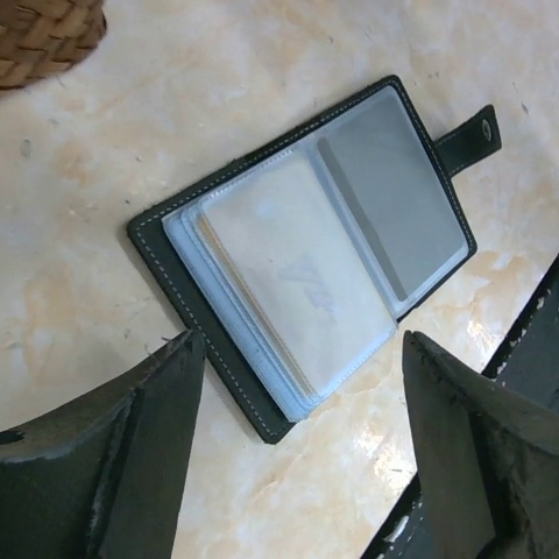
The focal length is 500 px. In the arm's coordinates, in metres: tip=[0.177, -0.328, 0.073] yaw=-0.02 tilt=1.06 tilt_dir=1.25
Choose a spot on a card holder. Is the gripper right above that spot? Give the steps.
Card holder: at (360, 157)
Going straight down, the gripper lands at: (234, 343)
Offset right in the picture ≈ 0.059 m
Offset up in the picture ≈ 0.086 m
Picture right, in the arm's axes = (cos(yaw), sin(yaw)) = (cos(-0.02), sin(-0.02)) = (1.000, -0.020)
Picture up, in the arm's axes = (-sin(yaw), cos(yaw)) = (0.020, 1.000)
Move = offset right · picture right + offset up · picture up = 0.059 · (1.000, -0.020) + 0.086 · (0.020, 1.000) = (0.061, 0.085) m
Target = tip + move = (0.177, -0.328) + (0.061, 0.085) = (0.238, -0.243) m
Length of the move = √(0.061² + 0.085²) = 0.105 m
Lined up (within 0.02 m)? 0.105 ≥ 0.02, so no
